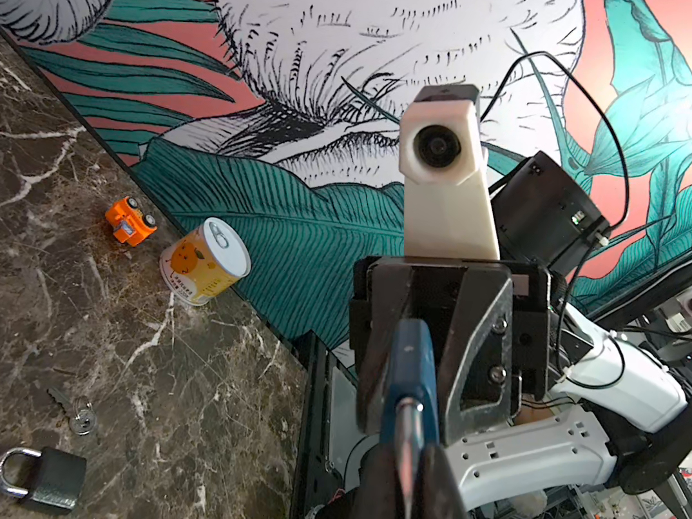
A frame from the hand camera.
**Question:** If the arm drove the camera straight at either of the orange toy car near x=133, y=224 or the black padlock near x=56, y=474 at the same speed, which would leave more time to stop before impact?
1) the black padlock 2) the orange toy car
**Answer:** 2)

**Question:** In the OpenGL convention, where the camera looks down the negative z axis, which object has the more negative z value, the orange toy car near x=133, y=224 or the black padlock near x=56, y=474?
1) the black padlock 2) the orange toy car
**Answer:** 2)

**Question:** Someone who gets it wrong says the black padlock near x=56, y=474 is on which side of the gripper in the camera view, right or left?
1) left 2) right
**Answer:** 2)

